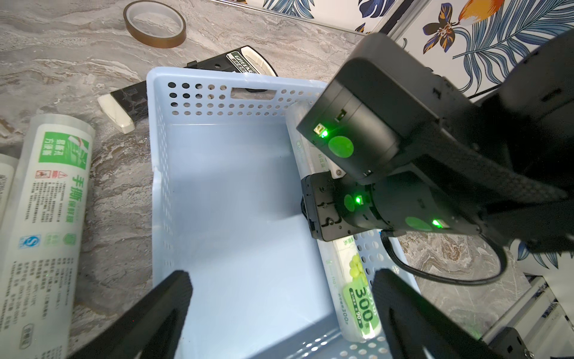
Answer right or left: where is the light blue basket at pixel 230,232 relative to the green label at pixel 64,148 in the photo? right
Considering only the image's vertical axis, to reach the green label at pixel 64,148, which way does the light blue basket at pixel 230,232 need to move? up
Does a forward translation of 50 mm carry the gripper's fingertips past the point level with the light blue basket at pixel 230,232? no
